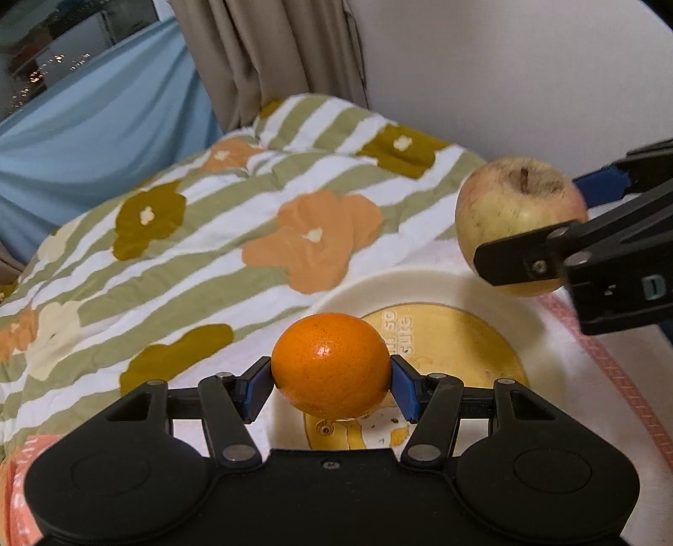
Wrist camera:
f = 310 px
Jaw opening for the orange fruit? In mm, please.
About 53 mm.
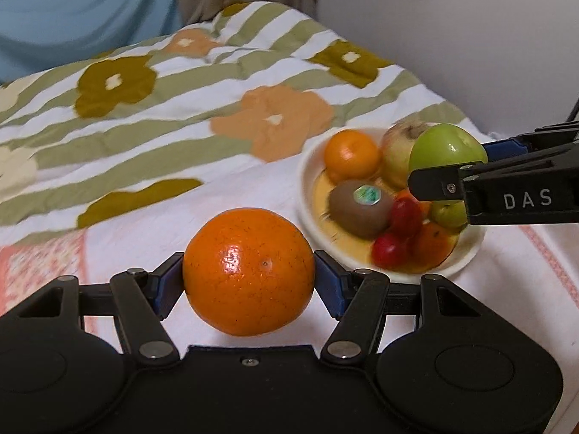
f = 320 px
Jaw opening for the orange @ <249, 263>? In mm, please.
About 55 mm.
